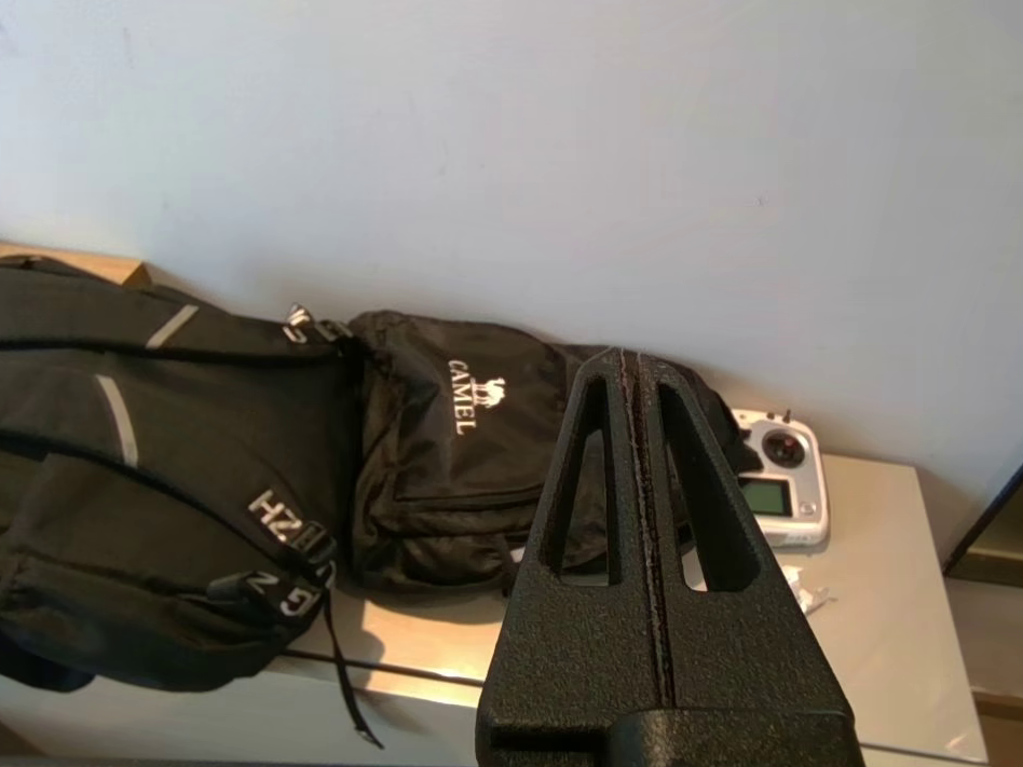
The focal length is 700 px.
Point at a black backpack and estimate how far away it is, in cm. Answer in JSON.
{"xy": [122, 424], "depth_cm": 48.5}
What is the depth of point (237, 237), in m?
0.72
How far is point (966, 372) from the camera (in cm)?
72.3
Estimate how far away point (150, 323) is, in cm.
56.7
